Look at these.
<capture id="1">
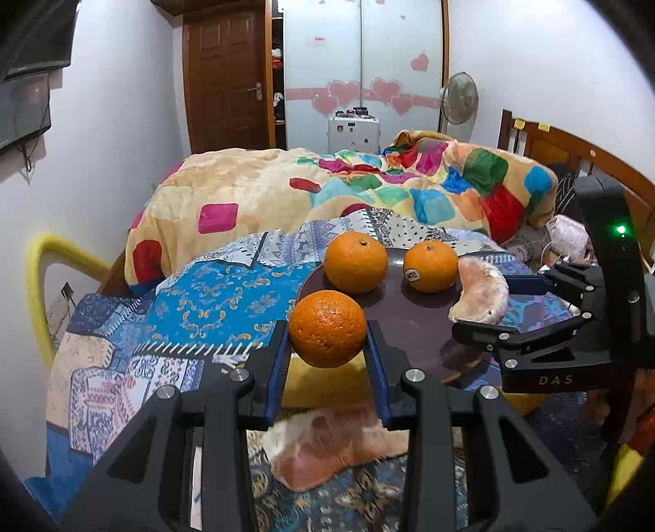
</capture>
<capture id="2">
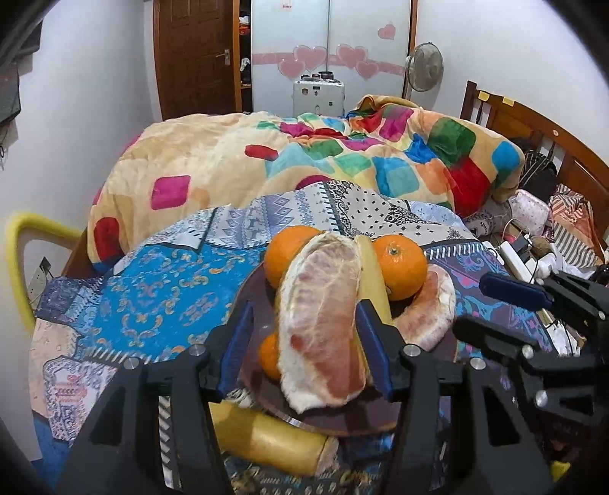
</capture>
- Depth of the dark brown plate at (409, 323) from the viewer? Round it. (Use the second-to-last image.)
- approximately 9 inches
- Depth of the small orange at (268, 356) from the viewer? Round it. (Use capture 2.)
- approximately 6 inches
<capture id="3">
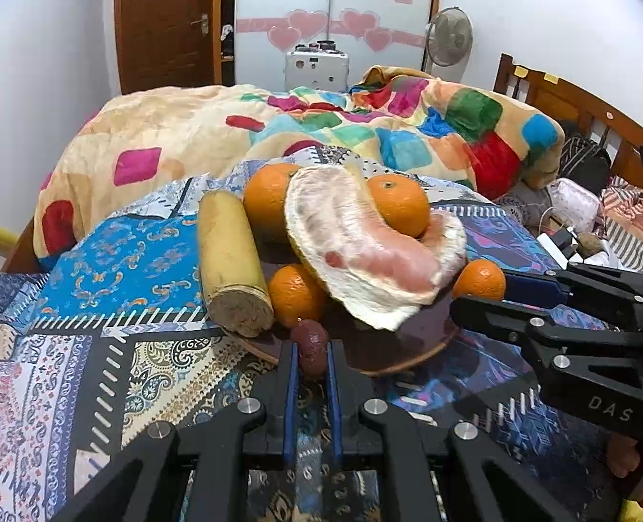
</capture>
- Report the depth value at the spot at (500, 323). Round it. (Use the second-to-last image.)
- approximately 7 inches
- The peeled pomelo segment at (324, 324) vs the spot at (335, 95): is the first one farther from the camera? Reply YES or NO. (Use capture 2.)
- NO
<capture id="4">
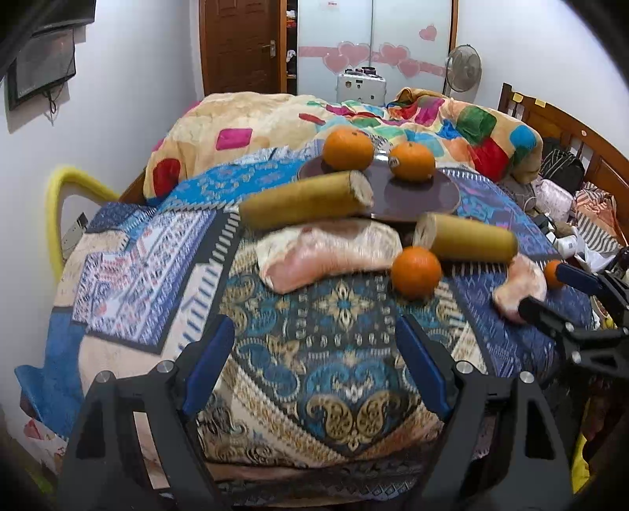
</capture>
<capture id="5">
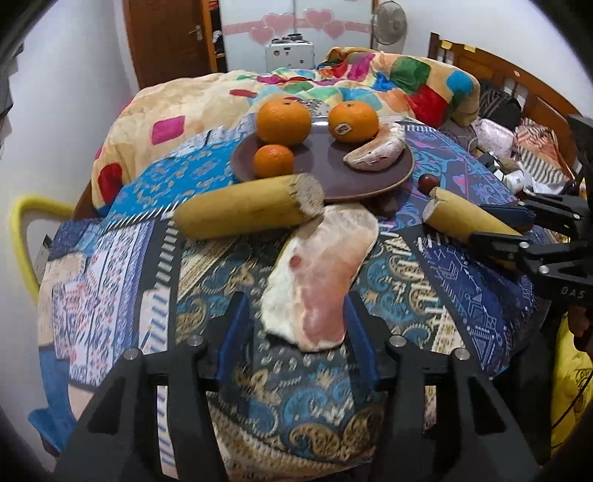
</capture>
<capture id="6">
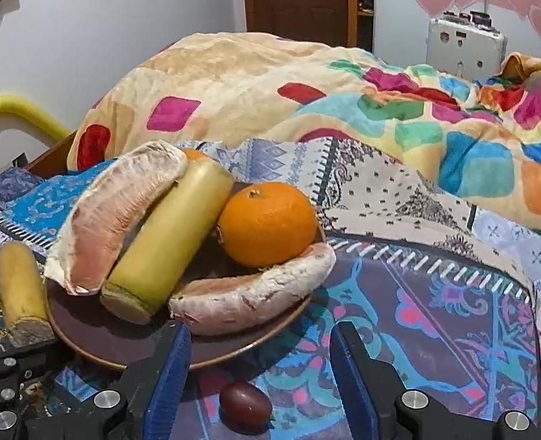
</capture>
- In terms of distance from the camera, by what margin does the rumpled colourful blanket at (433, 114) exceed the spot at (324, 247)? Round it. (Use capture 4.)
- approximately 23 inches
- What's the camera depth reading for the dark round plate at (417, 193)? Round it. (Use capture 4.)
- approximately 11 inches
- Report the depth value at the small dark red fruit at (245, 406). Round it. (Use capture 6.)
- approximately 6 inches
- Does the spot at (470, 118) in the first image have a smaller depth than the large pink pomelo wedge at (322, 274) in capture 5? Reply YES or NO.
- NO
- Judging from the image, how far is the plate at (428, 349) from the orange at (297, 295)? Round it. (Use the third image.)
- approximately 3 inches
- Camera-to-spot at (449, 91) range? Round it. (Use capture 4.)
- approximately 56 inches
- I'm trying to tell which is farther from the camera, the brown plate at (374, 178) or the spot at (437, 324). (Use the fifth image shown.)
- the brown plate at (374, 178)
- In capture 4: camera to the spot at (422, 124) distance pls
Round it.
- approximately 31 inches
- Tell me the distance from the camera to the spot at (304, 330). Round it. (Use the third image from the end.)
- approximately 6 inches
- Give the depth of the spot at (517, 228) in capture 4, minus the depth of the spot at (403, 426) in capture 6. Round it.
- 7 inches
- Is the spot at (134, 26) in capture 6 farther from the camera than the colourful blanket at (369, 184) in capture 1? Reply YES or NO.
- YES
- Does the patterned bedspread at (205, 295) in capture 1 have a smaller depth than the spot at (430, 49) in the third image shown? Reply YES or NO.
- YES
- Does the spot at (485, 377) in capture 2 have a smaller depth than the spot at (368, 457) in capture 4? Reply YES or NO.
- YES
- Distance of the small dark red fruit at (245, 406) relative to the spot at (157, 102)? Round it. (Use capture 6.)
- approximately 24 inches
